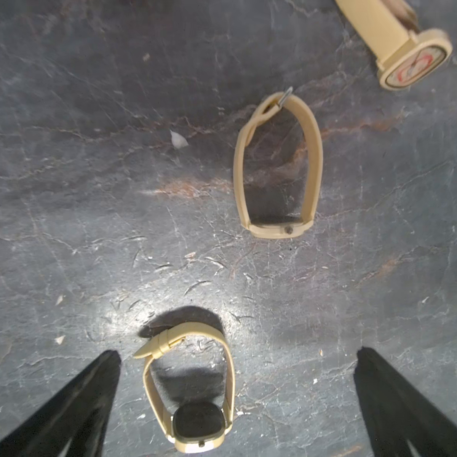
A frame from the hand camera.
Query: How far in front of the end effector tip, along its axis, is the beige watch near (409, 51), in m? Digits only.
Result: 0.070
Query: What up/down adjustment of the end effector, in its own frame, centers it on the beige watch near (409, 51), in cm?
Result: up by 10.0
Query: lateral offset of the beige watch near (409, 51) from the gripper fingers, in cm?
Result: right by 7.7
